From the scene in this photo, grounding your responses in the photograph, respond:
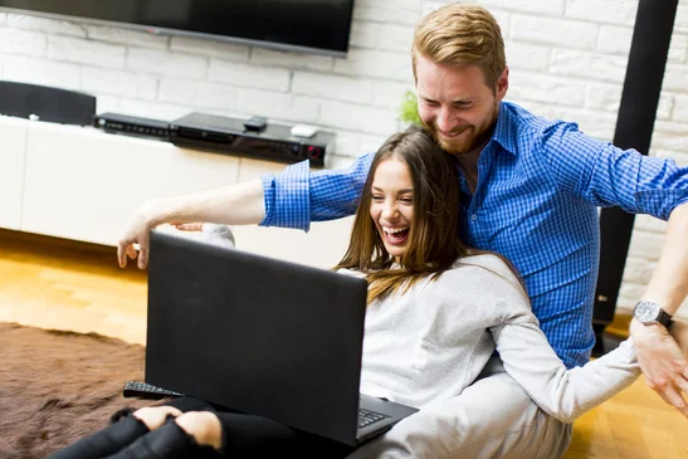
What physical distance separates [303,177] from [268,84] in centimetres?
143

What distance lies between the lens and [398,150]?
171cm

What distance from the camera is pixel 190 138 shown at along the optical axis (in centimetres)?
293

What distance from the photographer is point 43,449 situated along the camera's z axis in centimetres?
175

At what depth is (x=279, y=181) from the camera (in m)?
1.86

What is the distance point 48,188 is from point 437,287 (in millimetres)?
1834

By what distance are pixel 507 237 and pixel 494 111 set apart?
0.24 m

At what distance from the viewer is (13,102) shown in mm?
3131

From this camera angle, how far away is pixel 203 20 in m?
3.12

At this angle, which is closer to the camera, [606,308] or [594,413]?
[594,413]

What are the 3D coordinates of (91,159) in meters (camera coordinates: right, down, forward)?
(-0.83, -0.23, 3.00)

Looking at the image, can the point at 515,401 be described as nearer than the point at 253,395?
No

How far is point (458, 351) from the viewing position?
162 centimetres

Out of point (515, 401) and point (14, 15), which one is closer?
point (515, 401)

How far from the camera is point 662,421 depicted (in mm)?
2402

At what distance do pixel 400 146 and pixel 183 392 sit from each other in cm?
63

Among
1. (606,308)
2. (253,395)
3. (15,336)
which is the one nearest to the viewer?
(253,395)

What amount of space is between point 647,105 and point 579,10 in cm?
53

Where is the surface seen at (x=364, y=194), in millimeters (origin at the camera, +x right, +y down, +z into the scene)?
(39, -67, 1749)

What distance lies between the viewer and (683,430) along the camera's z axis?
2354mm

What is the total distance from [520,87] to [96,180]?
4.77 ft

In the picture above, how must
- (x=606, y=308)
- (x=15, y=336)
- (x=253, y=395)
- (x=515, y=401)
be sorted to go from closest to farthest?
1. (x=253, y=395)
2. (x=515, y=401)
3. (x=15, y=336)
4. (x=606, y=308)

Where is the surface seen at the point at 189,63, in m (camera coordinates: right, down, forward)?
(-0.55, -0.59, 3.25)
